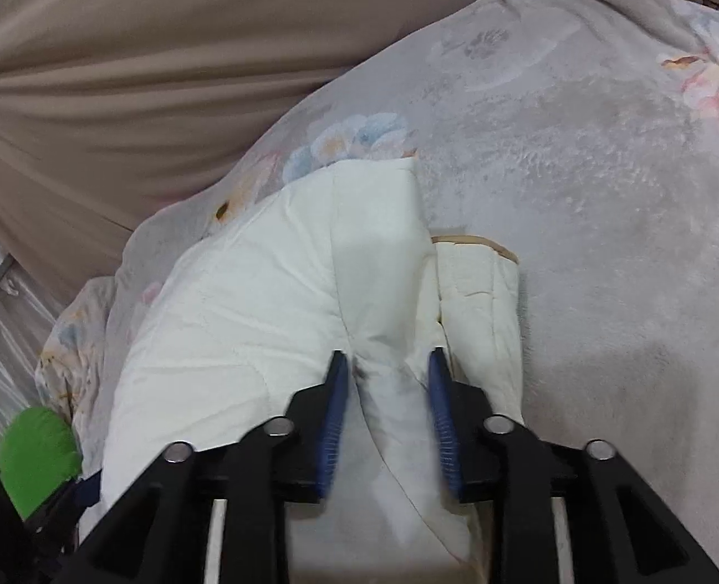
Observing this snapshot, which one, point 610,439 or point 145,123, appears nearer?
point 610,439

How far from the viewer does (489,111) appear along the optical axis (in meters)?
0.259

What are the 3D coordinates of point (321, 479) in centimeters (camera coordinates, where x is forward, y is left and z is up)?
(6.5, 0.9, -4.0)

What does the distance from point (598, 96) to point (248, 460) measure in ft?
1.036

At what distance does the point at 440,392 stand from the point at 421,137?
27.5 cm

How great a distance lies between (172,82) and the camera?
1.408ft

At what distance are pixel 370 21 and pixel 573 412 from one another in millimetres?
544

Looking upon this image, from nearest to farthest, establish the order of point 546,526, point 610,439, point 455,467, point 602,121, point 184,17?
point 546,526
point 455,467
point 610,439
point 602,121
point 184,17

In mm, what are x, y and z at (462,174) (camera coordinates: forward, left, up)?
(244, -78, 91)

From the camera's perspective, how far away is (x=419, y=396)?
0.108 m

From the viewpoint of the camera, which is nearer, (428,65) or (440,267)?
(440,267)

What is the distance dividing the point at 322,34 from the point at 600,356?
535 mm

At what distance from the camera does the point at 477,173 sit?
23.5cm

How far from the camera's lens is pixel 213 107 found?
19.09 inches

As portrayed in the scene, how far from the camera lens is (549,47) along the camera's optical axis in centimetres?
23.9

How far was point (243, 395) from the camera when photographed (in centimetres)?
11.9

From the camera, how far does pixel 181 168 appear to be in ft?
1.921

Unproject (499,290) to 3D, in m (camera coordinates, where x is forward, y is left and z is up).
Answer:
(0.124, -0.054, 0.000)

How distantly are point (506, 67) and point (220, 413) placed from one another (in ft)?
1.205

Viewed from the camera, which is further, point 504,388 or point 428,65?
point 428,65

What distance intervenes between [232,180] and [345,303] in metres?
0.519

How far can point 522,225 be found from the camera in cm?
18.8

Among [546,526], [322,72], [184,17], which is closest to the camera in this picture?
[546,526]
